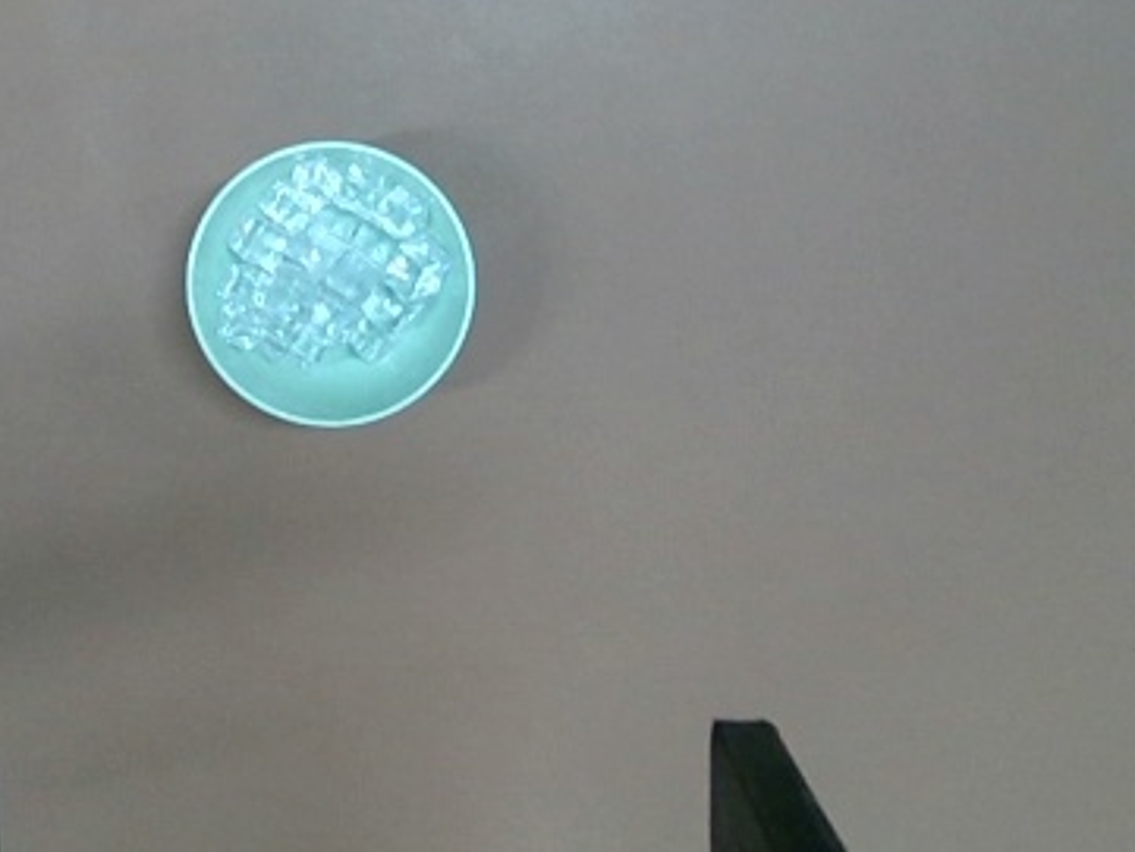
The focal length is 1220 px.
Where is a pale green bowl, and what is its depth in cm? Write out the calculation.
Location: (347, 391)
Opposite edges: (187, 284), (473, 284)
Size in pixels = 473 - 187 = 286 px
True size ~ 13.4 cm
Depth = focal length * true size / size in pixels = 1220 * 13.4 / 286 = 57.2 cm
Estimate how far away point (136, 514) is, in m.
0.630
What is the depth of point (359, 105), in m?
0.603
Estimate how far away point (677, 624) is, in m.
0.655
